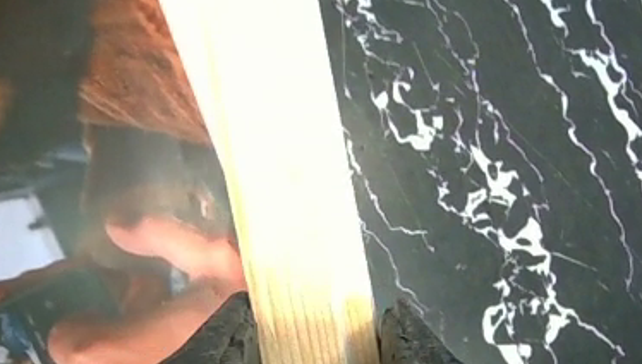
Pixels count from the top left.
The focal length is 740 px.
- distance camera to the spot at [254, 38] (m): 0.13
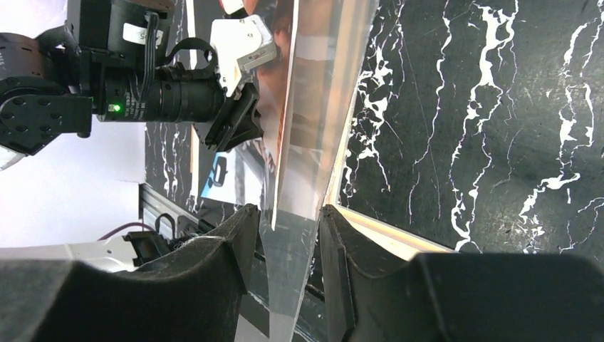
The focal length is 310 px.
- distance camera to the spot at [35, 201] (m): 0.63
